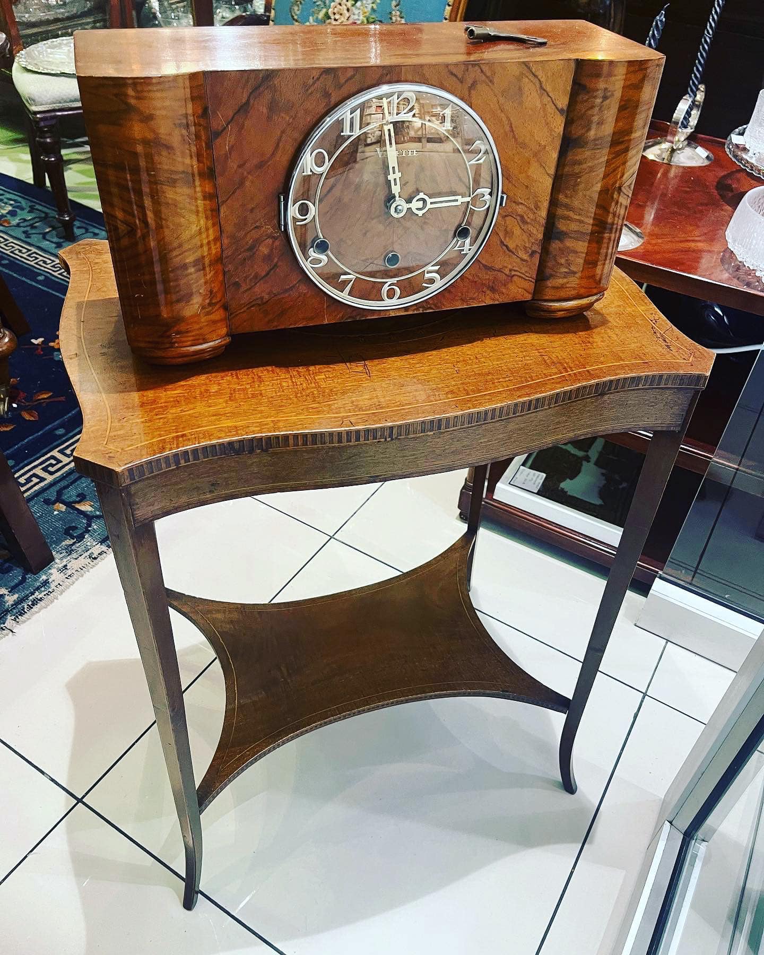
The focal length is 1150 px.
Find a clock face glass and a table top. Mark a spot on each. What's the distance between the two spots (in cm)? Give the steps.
Clock face glass: at (392, 196), depth ≈ 93.5 cm
Table top: at (352, 373), depth ≈ 97.7 cm
Gap in the image plane ≈ 14.4 cm
Depth gap = 97.7 − 93.5 = 4.2 cm
Total distance = √(gap in the image plane² + depth gap²) = √(14.4² + 4.2²) = 15.0 cm
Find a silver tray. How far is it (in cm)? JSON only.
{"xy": [50, 57], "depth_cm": 240.2}
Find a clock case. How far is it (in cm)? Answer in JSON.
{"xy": [261, 115], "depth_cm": 86.2}
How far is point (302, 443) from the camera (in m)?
0.922
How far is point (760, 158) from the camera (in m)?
1.382
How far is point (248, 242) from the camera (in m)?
0.917
